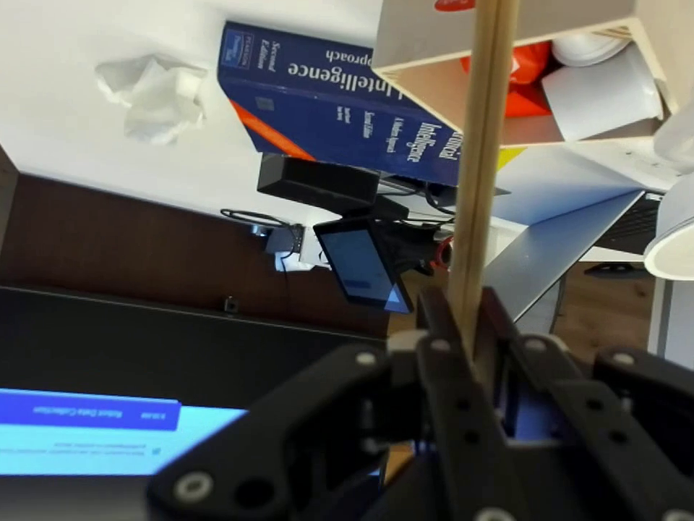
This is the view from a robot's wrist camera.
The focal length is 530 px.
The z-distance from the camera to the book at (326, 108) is 0.40 m.
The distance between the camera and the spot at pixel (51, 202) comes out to 1.38 m.
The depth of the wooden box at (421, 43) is 0.26 m.
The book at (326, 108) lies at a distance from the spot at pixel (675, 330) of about 3.60 m.
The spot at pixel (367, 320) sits 1.78 m from the camera.
